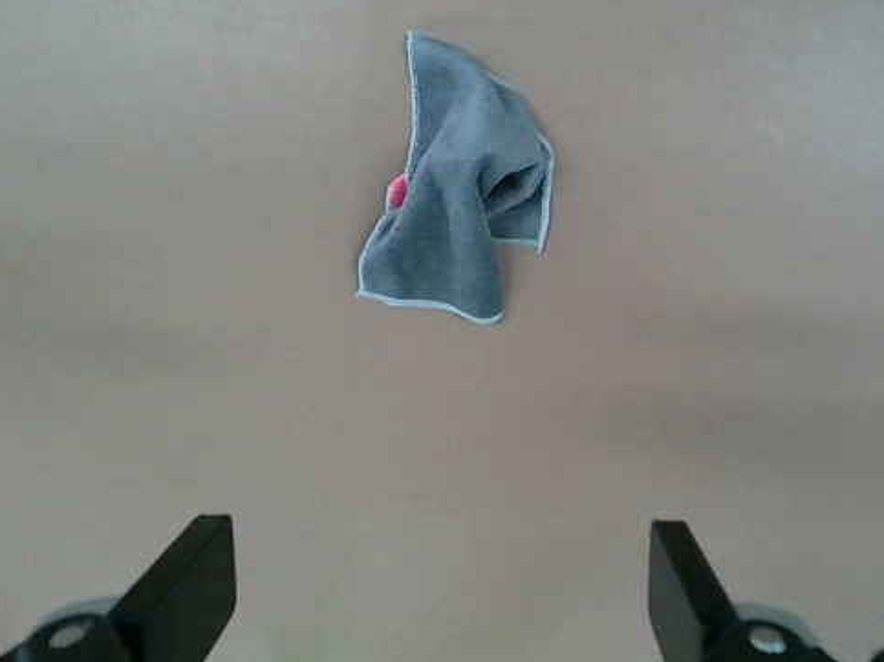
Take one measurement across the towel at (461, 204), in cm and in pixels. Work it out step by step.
Physical size ≈ 19.1 cm
Endpoints: (439, 308), (490, 74)
Apparent size = √((490 − 439)² + (308 − 74)²) = 239 px
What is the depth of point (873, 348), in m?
0.591
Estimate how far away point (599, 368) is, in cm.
59.7
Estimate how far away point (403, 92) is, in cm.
55.3
